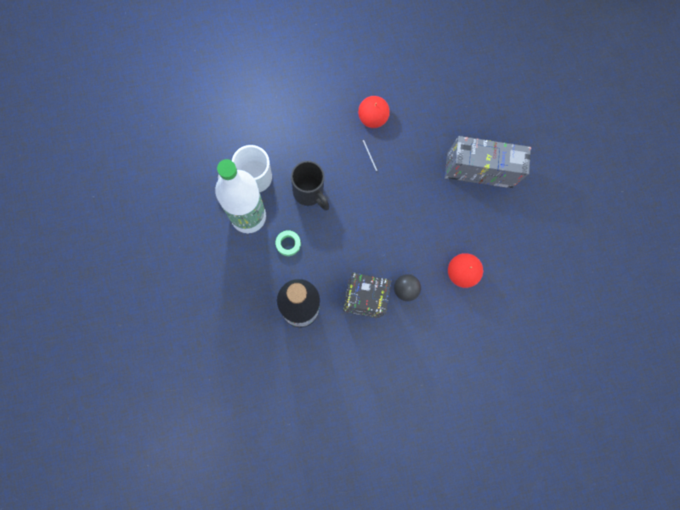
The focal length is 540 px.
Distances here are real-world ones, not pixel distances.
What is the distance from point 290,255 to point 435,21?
0.659 metres

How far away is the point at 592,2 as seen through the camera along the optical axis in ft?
4.269

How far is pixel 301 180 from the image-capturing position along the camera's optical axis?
1175mm

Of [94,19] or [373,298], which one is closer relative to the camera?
[373,298]

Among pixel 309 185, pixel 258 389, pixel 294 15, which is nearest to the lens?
pixel 258 389

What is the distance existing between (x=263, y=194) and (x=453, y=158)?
414mm

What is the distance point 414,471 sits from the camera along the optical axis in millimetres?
1079

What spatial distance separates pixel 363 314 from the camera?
1120mm

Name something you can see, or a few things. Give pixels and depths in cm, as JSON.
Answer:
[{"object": "ball", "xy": [407, 287], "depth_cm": 109.0}, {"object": "bottle", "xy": [299, 305], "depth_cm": 87.9}, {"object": "mug", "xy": [308, 181], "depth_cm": 117.6}]

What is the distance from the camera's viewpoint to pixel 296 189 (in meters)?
1.087

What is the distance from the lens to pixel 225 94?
1207 mm

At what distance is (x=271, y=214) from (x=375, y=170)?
0.250m

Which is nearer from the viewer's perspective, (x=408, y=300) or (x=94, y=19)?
(x=408, y=300)

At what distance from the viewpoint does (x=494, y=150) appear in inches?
43.82

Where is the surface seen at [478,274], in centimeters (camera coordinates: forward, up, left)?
(110.0, -4.1, -28.6)

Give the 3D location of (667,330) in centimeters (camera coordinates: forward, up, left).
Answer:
(116.0, -16.3, -71.0)

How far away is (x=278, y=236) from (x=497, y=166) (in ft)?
1.573

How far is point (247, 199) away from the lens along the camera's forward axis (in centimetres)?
95.8
